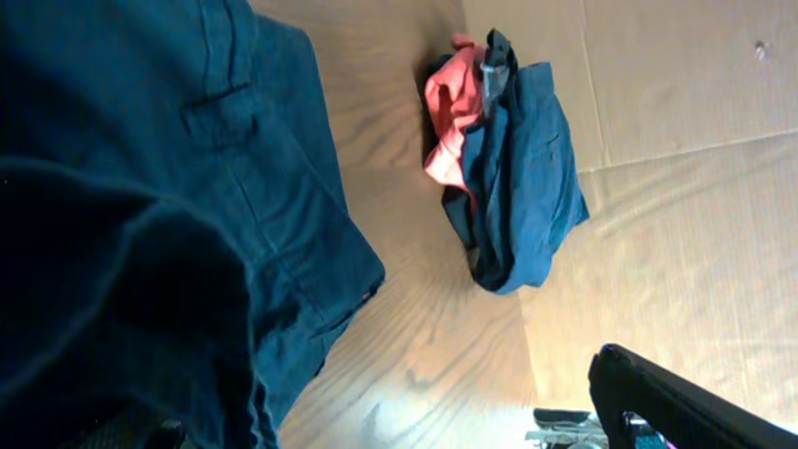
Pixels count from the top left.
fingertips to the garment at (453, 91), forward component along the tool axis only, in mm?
397

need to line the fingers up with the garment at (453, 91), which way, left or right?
right

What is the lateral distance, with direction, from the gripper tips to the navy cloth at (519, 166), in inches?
right: 4.9

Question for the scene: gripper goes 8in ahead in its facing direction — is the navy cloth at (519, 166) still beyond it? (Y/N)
Y.

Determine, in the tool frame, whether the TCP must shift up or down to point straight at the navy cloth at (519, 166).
down

